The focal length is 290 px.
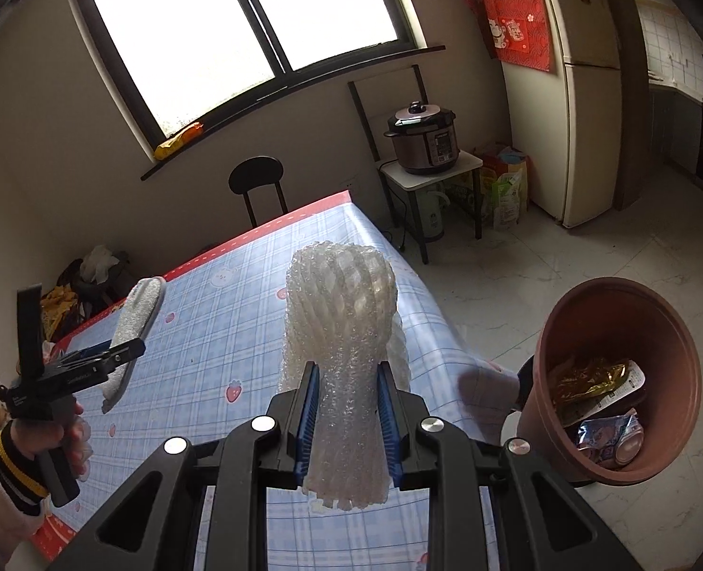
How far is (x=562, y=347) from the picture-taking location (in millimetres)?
319

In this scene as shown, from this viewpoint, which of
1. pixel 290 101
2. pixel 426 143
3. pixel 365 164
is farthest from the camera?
pixel 365 164

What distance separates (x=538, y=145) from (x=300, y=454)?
5.264ft

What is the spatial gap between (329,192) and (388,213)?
0.367 metres

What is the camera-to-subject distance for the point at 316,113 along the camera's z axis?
3.806 ft

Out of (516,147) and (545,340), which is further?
(516,147)

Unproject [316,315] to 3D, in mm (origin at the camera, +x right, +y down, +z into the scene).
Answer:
(-17, 15, 145)

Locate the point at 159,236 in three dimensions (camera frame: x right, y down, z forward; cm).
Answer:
(-99.3, -26.4, 126.8)

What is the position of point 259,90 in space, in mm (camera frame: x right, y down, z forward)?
(-425, -919, 1104)

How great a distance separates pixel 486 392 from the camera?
0.754 ft

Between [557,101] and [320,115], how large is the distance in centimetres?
108.2

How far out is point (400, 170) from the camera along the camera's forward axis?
1215mm

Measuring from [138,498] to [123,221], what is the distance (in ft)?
5.299

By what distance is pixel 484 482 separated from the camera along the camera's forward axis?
0.061 m

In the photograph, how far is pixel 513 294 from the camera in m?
1.108

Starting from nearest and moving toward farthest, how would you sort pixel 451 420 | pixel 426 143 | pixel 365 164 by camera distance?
1. pixel 451 420
2. pixel 426 143
3. pixel 365 164

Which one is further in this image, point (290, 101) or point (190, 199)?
point (190, 199)

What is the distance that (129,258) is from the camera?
4.153ft

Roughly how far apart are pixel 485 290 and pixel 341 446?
1.215 m

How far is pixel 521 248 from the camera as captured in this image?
1.248 metres

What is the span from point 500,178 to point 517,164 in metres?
0.154

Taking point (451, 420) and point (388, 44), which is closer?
point (451, 420)

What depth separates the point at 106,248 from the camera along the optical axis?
1.065m
